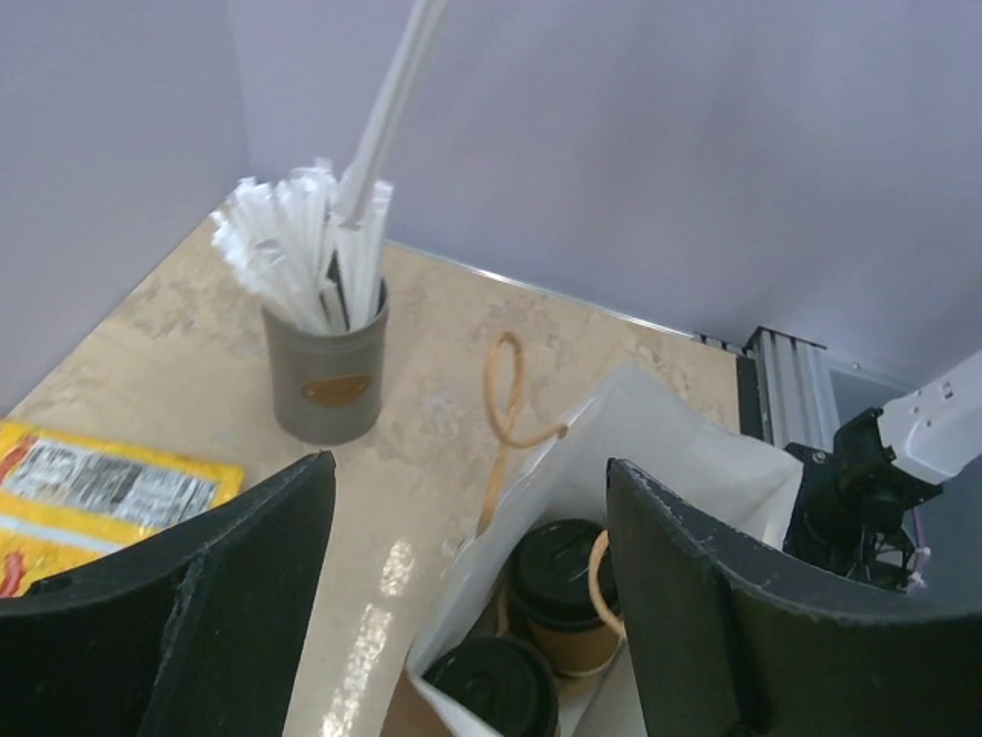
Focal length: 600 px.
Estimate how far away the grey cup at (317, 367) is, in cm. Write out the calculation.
True size ≈ 9.9 cm
Edges: (270, 373), (383, 359)
Size in pixels = √((383 − 270)² + (373 − 359)²) = 114 px
Distance from the camera = focal length × true size / size in pixels = 600 × 9.9 / 114 = 52.1 cm
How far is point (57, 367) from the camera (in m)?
0.574
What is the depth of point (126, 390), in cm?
57.3
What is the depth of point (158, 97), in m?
0.606
